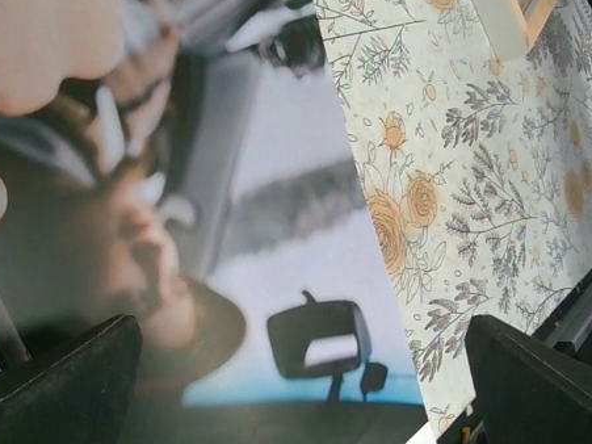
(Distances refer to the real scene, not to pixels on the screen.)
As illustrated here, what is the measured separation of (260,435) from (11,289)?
0.096 m

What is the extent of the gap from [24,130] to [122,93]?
0.109 feet

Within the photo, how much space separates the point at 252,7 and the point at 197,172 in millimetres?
73

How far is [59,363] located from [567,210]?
419 millimetres

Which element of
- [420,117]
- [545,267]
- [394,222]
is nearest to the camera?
[394,222]

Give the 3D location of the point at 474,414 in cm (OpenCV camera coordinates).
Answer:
(9.8, 10.5, 30.0)

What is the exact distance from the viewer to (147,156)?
0.597 ft

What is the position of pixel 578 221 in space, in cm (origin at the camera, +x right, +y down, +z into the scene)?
(22.7, 0.0, 44.5)

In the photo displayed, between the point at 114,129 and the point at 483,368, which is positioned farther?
the point at 114,129

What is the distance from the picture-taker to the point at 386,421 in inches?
9.43

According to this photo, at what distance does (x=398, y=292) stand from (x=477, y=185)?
0.346 feet

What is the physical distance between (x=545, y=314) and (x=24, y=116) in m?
0.347

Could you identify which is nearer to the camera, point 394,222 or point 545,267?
point 394,222

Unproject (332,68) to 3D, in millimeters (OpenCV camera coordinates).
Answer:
(17, -69, 257)

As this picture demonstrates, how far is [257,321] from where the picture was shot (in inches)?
7.96

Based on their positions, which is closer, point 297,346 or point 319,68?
point 297,346

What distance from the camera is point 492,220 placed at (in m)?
0.345

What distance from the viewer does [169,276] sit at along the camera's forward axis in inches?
7.12

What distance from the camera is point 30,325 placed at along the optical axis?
0.150 metres

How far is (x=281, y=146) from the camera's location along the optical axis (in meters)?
0.221

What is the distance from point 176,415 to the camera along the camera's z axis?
0.175 m

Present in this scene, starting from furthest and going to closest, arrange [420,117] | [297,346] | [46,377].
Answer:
1. [420,117]
2. [297,346]
3. [46,377]

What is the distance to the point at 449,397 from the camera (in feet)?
0.943
